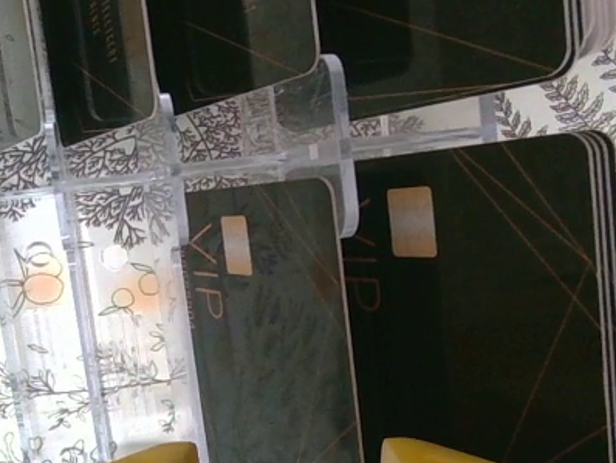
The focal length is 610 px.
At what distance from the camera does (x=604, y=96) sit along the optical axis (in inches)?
7.81

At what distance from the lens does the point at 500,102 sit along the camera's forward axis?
0.192 m

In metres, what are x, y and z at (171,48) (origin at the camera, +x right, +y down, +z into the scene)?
(-0.027, -0.036, 0.117)

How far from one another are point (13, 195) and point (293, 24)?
4.43 inches

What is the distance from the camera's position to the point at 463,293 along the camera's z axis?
0.089m

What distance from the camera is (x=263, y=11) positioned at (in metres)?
0.098

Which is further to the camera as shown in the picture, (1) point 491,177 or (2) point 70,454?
(2) point 70,454

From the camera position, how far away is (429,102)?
3.44 inches

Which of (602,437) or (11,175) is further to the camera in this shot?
(11,175)

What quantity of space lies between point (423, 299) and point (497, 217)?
0.060ft

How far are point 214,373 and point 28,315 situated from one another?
79 mm

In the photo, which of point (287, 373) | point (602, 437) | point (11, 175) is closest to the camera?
point (602, 437)

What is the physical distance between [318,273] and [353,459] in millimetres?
30

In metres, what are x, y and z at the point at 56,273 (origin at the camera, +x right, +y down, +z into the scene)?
(-0.073, 0.012, 0.172)

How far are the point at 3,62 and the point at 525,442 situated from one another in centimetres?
14.9

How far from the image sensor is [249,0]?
101mm

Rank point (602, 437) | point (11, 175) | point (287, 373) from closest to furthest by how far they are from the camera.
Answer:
point (602, 437) → point (287, 373) → point (11, 175)

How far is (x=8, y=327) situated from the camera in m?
0.170

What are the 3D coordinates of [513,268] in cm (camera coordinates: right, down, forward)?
(2.8, 0.5, 8.3)

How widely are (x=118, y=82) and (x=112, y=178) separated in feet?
0.189

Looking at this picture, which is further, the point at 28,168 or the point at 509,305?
the point at 28,168

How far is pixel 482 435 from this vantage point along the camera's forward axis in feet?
0.295

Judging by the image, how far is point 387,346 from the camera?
0.100 meters
